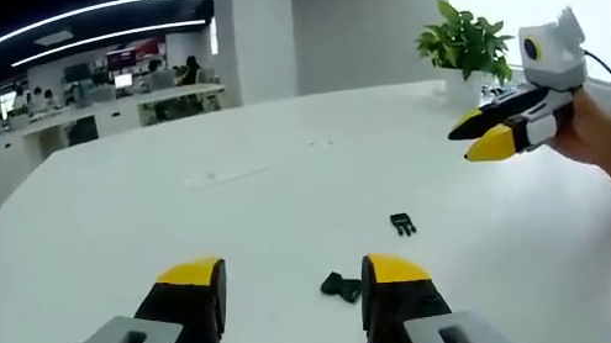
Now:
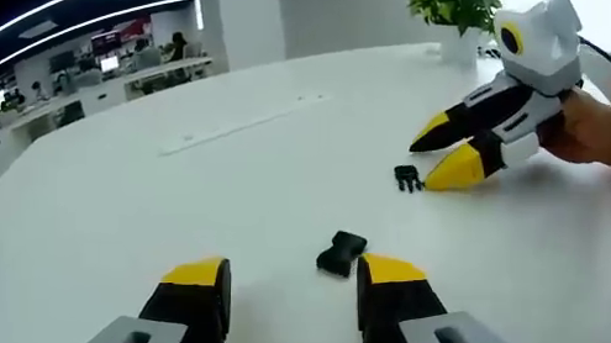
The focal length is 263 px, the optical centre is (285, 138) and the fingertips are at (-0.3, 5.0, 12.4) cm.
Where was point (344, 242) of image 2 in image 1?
[342, 283]
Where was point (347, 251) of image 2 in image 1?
[346, 287]
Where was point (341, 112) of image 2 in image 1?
[349, 158]
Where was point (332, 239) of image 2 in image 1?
[328, 277]
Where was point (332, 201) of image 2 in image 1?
[336, 240]
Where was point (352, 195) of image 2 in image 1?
[354, 235]
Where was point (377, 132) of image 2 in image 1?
[380, 178]
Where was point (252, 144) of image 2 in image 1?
[267, 186]
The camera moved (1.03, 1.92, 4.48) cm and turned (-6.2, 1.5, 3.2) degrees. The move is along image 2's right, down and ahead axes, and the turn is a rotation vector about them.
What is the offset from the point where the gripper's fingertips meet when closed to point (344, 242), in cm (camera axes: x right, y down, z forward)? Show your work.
In image 1: (342, 283)
Lens distortion: too large to triangulate
Depth by eye: about 13.9 cm
Right of the camera: about 3.4 cm
Down from the camera: about 5.9 cm
From the fingertips = (right, down, depth) - fingertips = (3.4, 5.9, 13.9) - (-0.3, 5.0, 12.4) = (3.7, 0.9, 1.5) cm
Between the fingers? maybe
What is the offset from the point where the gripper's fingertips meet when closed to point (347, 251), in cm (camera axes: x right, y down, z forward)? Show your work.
In image 1: (346, 287)
Lens distortion: too large to triangulate
Depth by eye: about 13.3 cm
Right of the camera: about 3.4 cm
Down from the camera: about 6.2 cm
From the fingertips = (right, down, depth) - fingertips = (3.4, 6.2, 13.3) - (-0.3, 5.0, 12.4) = (3.7, 1.2, 0.9) cm
Between the fingers? maybe
